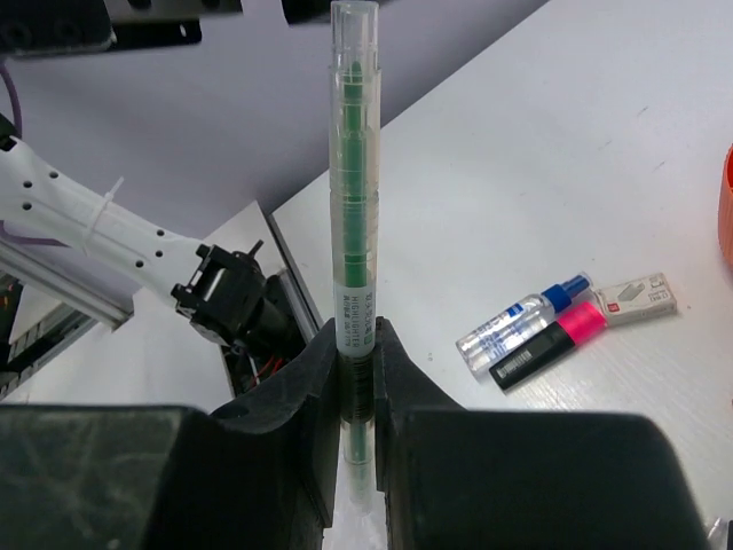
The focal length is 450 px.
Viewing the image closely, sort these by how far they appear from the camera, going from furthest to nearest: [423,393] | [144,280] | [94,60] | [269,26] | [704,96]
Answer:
1. [269,26]
2. [94,60]
3. [704,96]
4. [144,280]
5. [423,393]

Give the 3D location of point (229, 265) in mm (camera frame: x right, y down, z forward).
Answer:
(-147, -6, 449)

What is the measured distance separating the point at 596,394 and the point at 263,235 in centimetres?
50.2

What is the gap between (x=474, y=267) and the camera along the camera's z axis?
477mm

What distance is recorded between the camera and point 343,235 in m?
0.092

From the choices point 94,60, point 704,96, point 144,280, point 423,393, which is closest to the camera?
point 423,393

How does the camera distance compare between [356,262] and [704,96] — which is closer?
[356,262]

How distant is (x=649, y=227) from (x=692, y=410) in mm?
170

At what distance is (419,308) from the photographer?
0.482 m

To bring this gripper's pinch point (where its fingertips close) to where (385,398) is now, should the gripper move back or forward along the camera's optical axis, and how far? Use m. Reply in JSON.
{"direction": "back", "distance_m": 0.068}

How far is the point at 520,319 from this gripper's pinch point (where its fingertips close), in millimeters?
278

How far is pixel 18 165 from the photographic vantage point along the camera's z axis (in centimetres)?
38.4

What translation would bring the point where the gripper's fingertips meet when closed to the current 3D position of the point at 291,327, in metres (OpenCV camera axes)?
(-0.095, 0.047, 0.385)

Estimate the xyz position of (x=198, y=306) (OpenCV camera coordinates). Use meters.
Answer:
(-0.169, 0.033, 0.425)

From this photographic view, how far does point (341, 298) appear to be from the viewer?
10.2cm

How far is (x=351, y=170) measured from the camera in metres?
0.085

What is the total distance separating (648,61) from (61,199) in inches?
25.37

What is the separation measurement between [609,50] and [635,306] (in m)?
0.381

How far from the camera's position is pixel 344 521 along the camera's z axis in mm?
388

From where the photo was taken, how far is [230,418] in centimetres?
7.0

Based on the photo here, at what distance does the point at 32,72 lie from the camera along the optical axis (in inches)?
21.12

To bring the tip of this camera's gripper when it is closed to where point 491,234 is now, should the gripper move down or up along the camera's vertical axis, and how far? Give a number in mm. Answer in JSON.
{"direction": "up", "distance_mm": 60}

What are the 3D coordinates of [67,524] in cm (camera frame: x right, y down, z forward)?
(-2.0, 1.7, 2.9)

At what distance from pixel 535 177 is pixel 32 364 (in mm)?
923

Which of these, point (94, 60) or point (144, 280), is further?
point (94, 60)

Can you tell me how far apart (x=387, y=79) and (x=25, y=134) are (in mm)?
511

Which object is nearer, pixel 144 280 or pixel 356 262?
pixel 356 262
